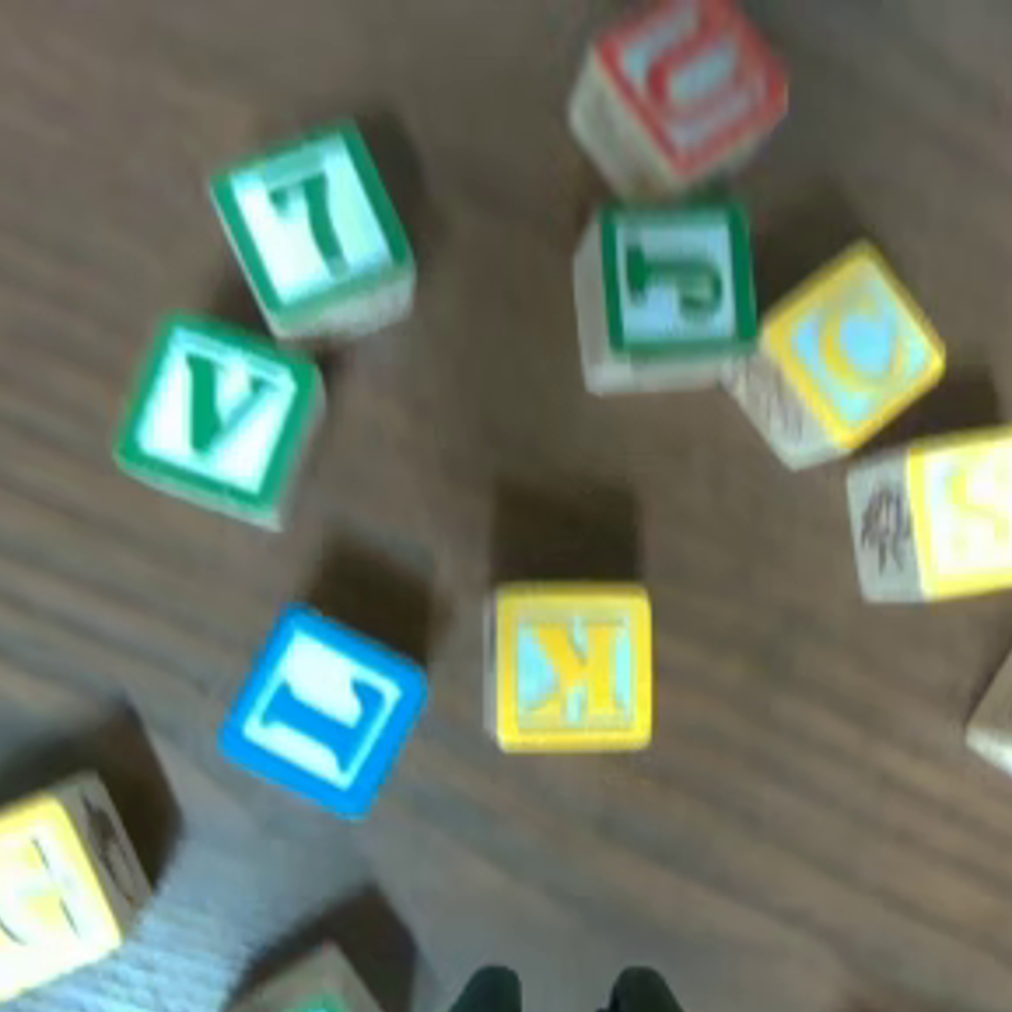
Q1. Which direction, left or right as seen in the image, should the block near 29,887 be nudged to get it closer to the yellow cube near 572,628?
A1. right

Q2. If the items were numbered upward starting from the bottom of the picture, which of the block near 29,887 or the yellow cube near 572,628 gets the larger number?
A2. the yellow cube

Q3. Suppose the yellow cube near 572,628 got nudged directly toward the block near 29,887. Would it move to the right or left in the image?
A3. left

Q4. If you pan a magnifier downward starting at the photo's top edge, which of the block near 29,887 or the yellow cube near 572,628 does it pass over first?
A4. the yellow cube

